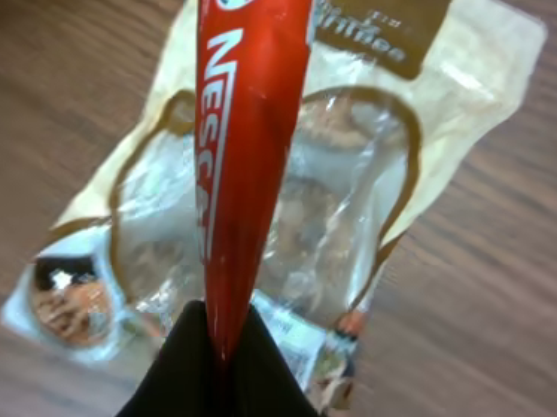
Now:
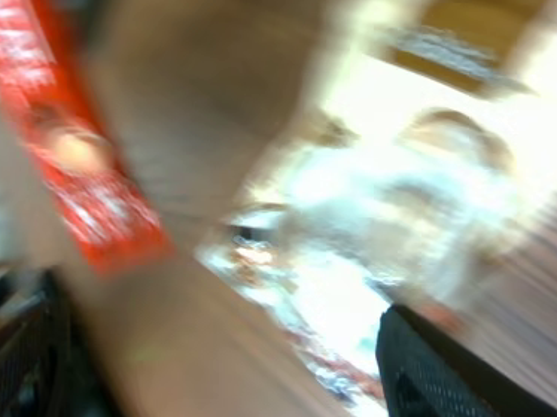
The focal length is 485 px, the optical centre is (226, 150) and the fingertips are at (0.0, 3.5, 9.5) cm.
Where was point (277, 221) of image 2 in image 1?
[101, 240]
